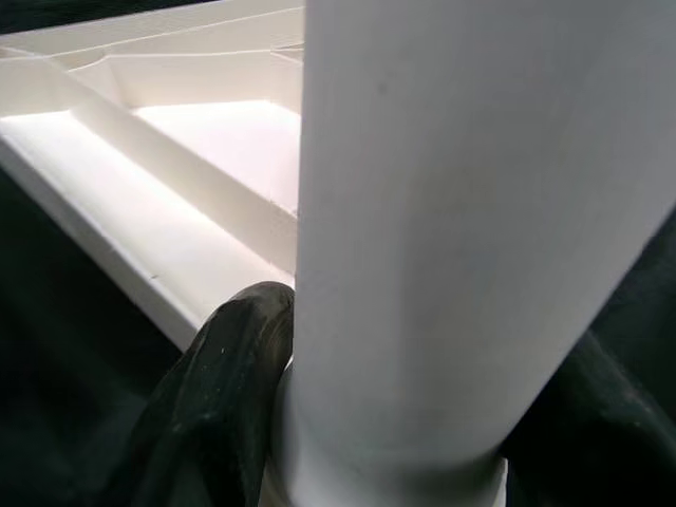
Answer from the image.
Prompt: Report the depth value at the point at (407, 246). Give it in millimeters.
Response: 52 millimeters

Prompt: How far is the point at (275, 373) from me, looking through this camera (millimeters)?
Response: 68 millimeters

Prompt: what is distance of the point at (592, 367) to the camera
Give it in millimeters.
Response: 57 millimeters

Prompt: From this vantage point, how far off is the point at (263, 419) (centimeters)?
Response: 6.4 centimeters

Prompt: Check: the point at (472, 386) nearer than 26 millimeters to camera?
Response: No

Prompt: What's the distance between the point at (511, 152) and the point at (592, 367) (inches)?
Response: 1.3 inches

